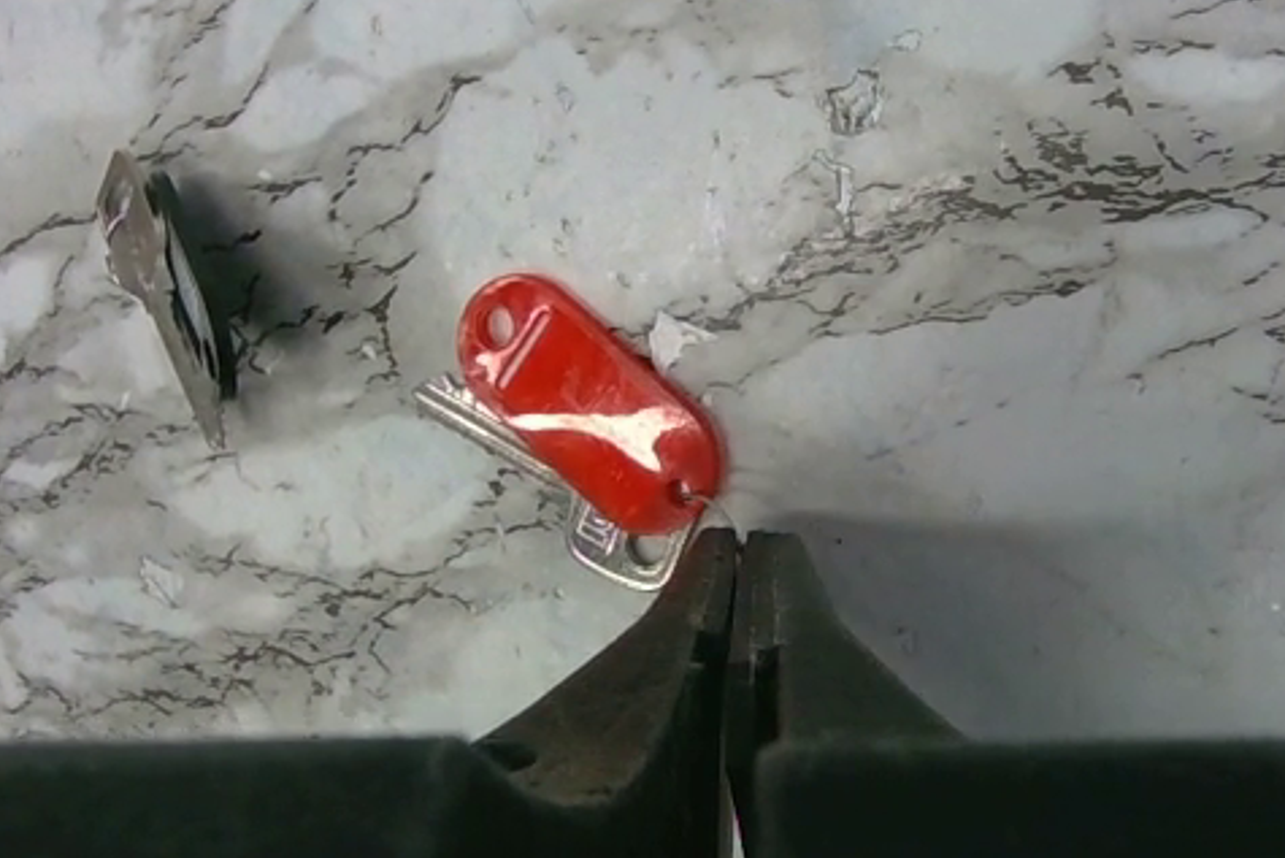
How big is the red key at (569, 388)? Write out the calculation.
True size: about 4.9 cm
Edges: (470, 300), (701, 505)
Size in pixels = sqrt((701 - 470)^2 + (505 - 300)^2) = 309 px
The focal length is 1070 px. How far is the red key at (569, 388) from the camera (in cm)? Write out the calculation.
Distance from the camera = focal length * true size / size in pixels = 1070 * 4.9 / 309 = 17.0 cm
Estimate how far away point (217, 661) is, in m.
0.202
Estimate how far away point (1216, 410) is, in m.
0.131
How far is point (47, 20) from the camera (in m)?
0.190
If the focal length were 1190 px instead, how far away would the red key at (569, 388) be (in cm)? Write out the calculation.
Distance from the camera = focal length * true size / size in pixels = 1190 * 4.9 / 309 = 18.9 cm
